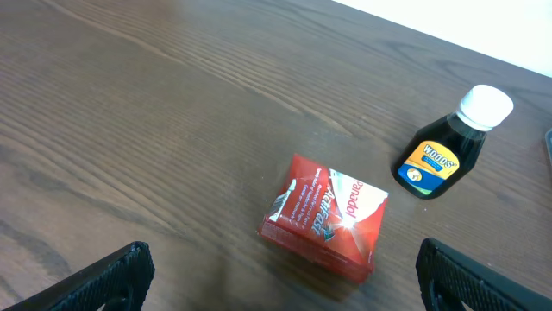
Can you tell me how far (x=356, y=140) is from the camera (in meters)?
0.309

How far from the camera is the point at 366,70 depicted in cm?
40.3

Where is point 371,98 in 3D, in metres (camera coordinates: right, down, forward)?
(0.121, -0.075, 0.362)

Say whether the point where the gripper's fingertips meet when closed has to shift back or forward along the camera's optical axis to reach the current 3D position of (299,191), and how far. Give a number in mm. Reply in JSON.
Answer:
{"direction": "forward", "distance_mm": 120}

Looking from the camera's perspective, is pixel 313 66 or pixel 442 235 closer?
pixel 442 235

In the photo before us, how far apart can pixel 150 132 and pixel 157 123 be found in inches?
0.54

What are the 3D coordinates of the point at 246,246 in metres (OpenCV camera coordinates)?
(-0.025, 0.070, 0.217)

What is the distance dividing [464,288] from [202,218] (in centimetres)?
19.2

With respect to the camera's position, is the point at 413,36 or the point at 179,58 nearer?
the point at 179,58

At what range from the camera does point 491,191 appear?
29.4 cm

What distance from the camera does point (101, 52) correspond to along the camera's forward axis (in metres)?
0.336

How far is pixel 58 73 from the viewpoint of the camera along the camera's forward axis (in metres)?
0.302

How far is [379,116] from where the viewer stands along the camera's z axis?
0.342m

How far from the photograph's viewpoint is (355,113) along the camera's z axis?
338 mm

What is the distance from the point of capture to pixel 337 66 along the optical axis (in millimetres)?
396

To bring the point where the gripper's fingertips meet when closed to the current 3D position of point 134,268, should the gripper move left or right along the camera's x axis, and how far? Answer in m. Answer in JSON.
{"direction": "left", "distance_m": 0.046}

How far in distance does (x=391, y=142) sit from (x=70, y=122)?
1.081ft

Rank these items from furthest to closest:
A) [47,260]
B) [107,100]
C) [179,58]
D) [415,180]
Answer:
[179,58] → [107,100] → [415,180] → [47,260]

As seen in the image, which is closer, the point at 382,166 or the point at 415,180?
the point at 415,180

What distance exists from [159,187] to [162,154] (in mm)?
36

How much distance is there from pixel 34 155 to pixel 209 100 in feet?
0.535

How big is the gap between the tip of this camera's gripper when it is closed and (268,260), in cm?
12.6

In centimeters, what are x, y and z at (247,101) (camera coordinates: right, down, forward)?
(-3.6, -6.2, 32.1)

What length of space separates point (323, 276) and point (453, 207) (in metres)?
0.155

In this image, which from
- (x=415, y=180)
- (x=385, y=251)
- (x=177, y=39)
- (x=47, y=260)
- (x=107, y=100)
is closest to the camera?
(x=47, y=260)

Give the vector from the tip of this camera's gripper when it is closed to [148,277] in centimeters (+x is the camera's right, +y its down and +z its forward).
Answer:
(-4.6, 1.0, 0.5)

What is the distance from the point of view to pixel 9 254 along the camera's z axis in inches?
7.40
